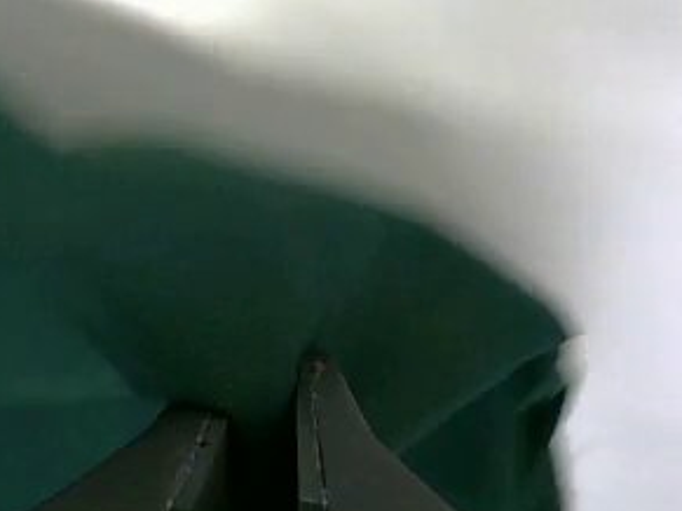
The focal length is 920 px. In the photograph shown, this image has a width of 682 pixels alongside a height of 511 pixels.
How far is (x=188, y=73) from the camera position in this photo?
269 millimetres

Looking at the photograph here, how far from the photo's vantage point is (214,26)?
0.266 metres

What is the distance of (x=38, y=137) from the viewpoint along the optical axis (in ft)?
0.822

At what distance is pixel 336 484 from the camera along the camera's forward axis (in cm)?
9.0

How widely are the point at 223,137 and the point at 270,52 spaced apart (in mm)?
28

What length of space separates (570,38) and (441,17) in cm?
3.9

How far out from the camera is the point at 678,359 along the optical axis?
0.987 feet

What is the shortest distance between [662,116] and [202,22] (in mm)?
140

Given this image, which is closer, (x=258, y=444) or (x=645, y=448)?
(x=258, y=444)

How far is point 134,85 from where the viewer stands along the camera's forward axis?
269 millimetres

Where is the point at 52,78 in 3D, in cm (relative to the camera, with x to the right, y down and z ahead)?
(-8.5, -5.2, 26.6)

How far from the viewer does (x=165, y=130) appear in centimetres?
27.2

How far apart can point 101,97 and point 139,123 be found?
0.013 m

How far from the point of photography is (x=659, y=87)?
277 millimetres

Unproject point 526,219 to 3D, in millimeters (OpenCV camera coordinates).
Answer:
(57, -11, 286)

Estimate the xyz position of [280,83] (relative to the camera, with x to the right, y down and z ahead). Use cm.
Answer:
(-1.8, -5.1, 27.1)

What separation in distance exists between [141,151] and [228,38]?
0.136 ft

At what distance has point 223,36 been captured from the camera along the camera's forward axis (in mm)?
267

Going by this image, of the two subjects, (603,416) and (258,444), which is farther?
(603,416)

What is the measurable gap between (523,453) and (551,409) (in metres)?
0.017
